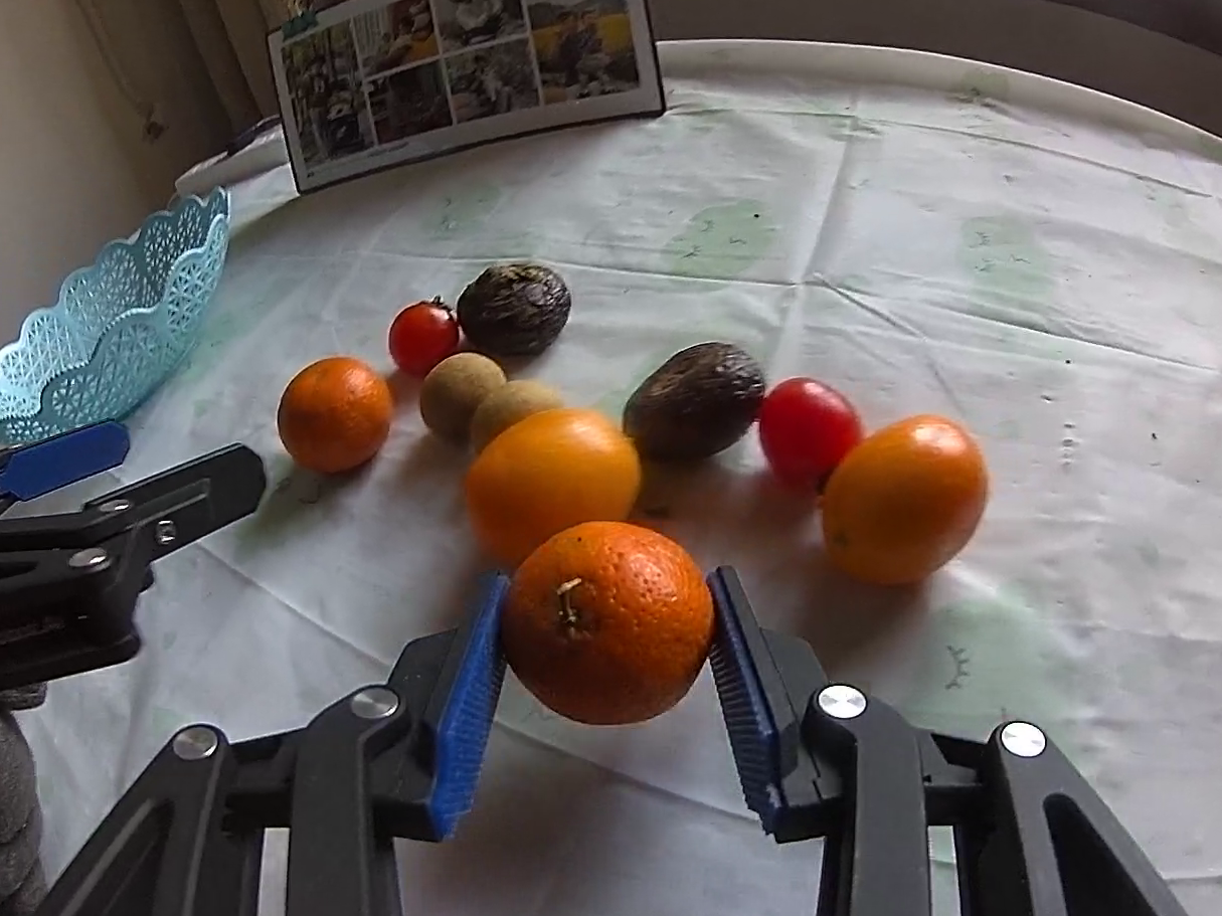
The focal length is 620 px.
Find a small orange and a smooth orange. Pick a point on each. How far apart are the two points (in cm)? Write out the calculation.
Small orange: pixel (611, 609), depth ≈ 9.6 cm
Smooth orange: pixel (560, 469), depth ≈ 14.0 cm
Offset in the image plane ≈ 2.3 cm
Depth offset = 14.0 − 9.6 = 4.4 cm
Distance = √(offset in the image plane² + depth offset²) = √(2.3² + 4.4²) = 5.0 cm
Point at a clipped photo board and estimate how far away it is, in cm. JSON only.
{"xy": [526, 38], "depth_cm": 35.8}
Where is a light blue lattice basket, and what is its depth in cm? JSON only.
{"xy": [124, 338], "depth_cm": 21.3}
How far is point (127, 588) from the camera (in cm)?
8.3
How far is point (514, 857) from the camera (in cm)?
10.8
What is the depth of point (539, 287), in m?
0.216
